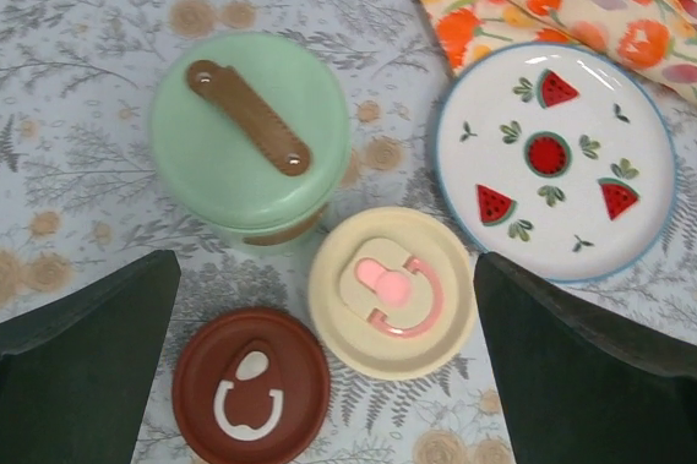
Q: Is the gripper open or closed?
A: It is open.
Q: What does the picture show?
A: Two dark gripper fingers reach over a patterned tablecloth holding a green lidded container, a brown round lid, a cream round lid, a plate with watermelon designs and a floral cloth.
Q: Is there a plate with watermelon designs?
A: Yes, at the upper right.
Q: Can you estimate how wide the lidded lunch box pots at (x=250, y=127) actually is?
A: 0.106 m
